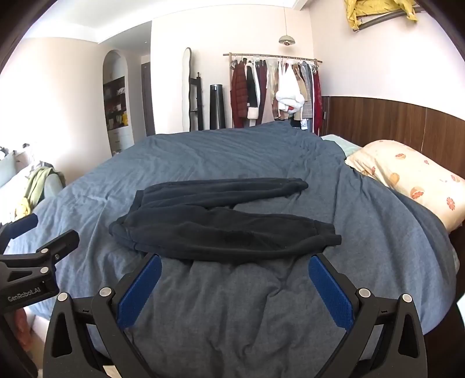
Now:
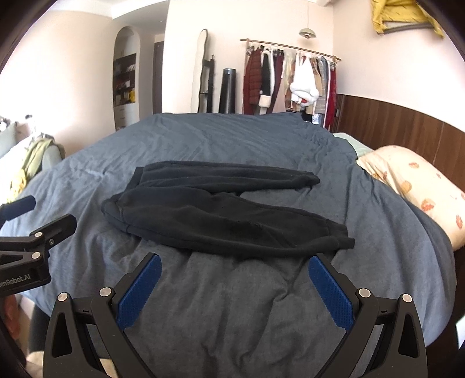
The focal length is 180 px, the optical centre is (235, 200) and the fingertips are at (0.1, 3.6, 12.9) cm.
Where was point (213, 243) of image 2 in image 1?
[211, 252]
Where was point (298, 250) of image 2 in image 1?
[288, 251]
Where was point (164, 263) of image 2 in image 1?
[169, 271]
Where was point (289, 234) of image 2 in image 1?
[279, 237]
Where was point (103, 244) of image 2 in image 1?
[114, 261]
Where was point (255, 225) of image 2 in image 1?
[247, 233]
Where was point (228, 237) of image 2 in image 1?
[224, 245]
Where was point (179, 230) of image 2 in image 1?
[180, 243]
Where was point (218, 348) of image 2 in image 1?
[222, 342]
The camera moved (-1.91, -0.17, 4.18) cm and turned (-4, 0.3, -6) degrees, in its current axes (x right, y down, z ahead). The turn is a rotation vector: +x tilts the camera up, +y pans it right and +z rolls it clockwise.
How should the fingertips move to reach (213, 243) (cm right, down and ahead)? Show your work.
In image 1: (211, 252)
Lens distortion: small
Corrected for the turn = (211, 252) rotated by (4, -0.3, 6) degrees = (206, 236)
Shift in x = 206 - 213 = -7 px, too small to triangulate
Depth by eye ≈ 28.2 cm
Right of the camera ≈ -3.5 cm
Down from the camera ≈ 7.0 cm
Offset = (right, down, depth) - fingertips = (-3.5, 7.0, 28.2) - (0.1, 3.6, 12.9) = (-3.6, 3.4, 15.3) cm
Between the fingers? no
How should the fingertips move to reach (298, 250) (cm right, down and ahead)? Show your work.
In image 1: (288, 251)
Lens distortion: too large to triangulate
Depth by eye ≈ 28.4 cm
Right of the camera ≈ 10.8 cm
Down from the camera ≈ 8.5 cm
Offset = (right, down, depth) - fingertips = (10.8, 8.5, 28.4) - (0.1, 3.6, 12.9) = (10.7, 4.9, 15.5) cm
Between the fingers? no
